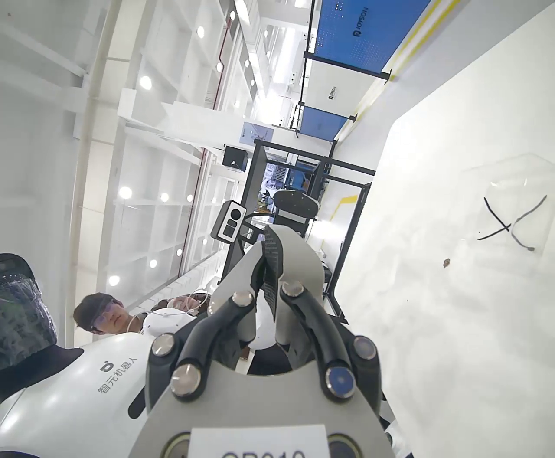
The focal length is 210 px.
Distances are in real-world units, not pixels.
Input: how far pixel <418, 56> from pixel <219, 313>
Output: 261.0 centimetres.
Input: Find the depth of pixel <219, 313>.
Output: 7.9 centimetres.
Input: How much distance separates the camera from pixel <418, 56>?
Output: 169.3 centimetres.
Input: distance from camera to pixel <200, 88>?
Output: 367.2 centimetres.
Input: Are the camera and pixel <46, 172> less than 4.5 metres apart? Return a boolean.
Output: True
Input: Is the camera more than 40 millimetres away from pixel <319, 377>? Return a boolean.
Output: True
